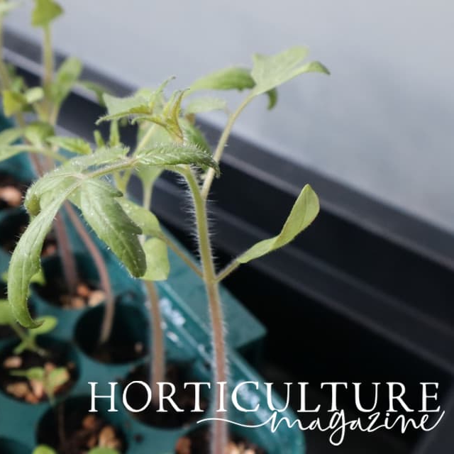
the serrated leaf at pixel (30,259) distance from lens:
12 inches
